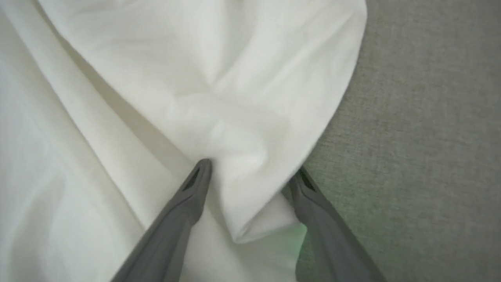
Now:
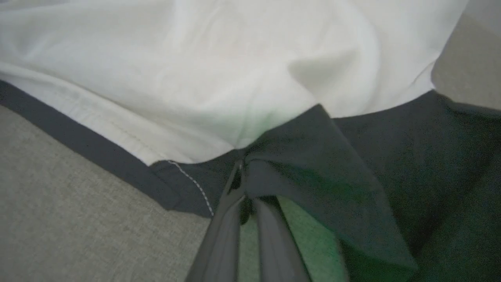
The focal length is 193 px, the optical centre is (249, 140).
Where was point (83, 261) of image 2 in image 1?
out of view
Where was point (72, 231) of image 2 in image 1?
out of view
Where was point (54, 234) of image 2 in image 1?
out of view
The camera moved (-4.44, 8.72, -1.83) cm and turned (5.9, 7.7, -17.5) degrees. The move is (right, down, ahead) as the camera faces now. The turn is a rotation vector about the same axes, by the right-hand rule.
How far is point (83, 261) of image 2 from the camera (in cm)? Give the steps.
Same point in image 1: out of view, so can't triangulate
Depth by eye ~ 9.2 cm
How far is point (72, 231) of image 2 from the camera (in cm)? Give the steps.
Same point in image 1: out of view, so can't triangulate
Depth by eye ~ 9.3 cm
